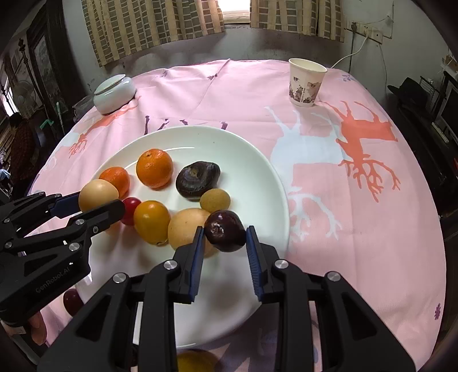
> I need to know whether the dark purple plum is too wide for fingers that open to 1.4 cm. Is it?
Yes.
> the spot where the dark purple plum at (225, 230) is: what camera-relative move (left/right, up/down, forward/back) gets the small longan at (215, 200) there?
1.0 cm to the right, 1.7 cm down, 4.6 cm back.
